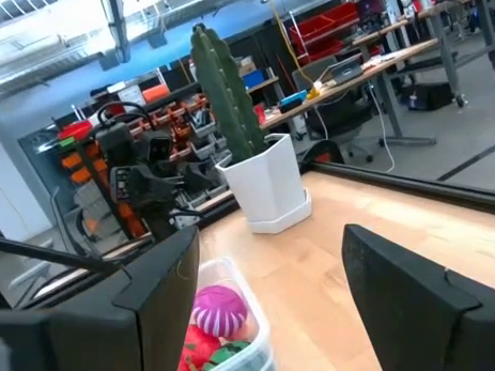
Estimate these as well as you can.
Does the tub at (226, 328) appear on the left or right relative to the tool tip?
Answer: left
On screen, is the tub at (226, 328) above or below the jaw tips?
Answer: below
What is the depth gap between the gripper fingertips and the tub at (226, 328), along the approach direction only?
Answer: 16.2 cm
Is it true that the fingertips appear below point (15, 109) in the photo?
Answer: yes
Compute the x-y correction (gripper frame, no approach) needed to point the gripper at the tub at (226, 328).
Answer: 2.1 cm left / 19.1 cm down
